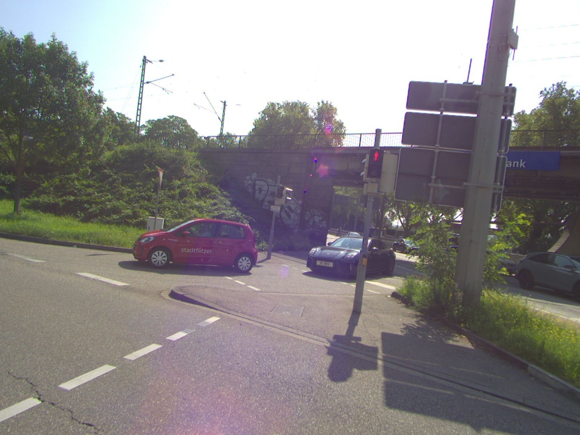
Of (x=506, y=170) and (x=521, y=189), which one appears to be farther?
(x=521, y=189)

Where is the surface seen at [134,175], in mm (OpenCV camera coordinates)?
(-9999, -2613, 23108)

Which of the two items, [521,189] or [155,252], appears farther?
[521,189]

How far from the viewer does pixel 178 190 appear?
21748mm

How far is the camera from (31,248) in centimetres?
1059

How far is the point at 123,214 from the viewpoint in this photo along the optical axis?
17462 millimetres

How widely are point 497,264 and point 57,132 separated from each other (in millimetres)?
19115

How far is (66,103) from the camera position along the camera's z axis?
16.2 m

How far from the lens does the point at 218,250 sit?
405 inches

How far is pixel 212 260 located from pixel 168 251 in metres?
1.25

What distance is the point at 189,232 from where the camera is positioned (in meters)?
9.84

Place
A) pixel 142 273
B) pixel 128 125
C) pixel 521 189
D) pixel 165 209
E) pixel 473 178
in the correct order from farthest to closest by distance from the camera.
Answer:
1. pixel 128 125
2. pixel 521 189
3. pixel 165 209
4. pixel 142 273
5. pixel 473 178

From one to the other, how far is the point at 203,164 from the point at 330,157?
31.9 feet

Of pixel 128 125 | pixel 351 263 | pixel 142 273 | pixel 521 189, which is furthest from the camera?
pixel 128 125

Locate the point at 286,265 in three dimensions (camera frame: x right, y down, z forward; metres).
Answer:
(-0.13, 1.86, 14.24)

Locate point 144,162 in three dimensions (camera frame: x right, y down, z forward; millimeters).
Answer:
(-9780, -3503, 24124)

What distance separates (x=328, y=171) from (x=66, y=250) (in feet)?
61.9

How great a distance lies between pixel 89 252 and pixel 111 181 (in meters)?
11.6

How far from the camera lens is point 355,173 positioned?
88.4ft

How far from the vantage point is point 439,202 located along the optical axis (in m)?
7.85

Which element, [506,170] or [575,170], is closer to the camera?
[506,170]

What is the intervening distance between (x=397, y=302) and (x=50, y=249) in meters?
10.2

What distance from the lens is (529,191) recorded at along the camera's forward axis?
2540 centimetres
